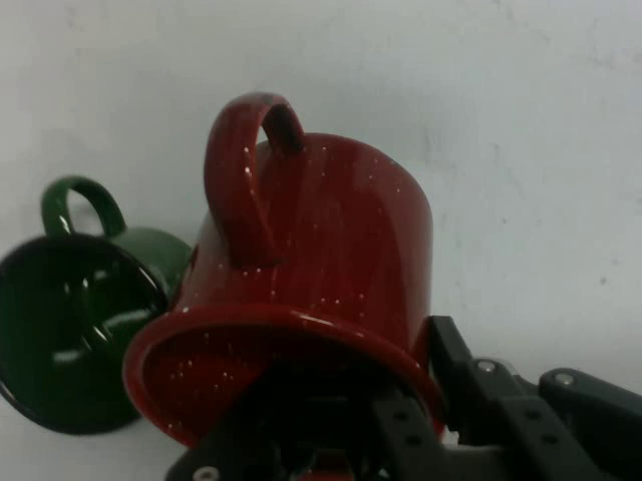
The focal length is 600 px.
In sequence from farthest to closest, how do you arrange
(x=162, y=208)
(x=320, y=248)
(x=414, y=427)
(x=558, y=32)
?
1. (x=162, y=208)
2. (x=558, y=32)
3. (x=320, y=248)
4. (x=414, y=427)

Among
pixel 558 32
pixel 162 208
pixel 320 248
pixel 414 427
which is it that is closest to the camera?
pixel 414 427

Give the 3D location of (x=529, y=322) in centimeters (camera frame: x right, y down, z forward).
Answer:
(10.8, 4.3, 31.8)

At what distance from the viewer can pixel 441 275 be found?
31.8cm

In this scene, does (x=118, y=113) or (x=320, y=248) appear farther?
(x=118, y=113)

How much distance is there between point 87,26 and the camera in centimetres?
31.9

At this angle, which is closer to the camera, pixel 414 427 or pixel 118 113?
pixel 414 427

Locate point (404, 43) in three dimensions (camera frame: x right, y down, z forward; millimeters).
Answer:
(41, -97, 302)

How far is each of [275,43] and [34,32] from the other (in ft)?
0.422

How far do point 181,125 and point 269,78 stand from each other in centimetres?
5.3

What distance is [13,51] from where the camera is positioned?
0.326 meters

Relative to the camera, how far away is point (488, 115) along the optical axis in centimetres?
30.3

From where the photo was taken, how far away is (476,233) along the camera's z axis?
0.313m

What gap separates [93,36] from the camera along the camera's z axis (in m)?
0.319

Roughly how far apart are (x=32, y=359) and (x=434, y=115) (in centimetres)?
22.8

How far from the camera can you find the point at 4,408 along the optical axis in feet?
1.189

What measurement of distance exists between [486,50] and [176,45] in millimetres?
156

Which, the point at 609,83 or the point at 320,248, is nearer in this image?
the point at 320,248

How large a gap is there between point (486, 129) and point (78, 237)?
0.198 metres

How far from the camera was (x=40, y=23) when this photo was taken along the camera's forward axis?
32.1 centimetres

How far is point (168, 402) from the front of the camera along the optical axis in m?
0.170

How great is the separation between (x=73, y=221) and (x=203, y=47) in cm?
12.0

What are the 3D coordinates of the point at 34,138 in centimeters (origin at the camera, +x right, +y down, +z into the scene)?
(-15.6, -5.5, 33.3)
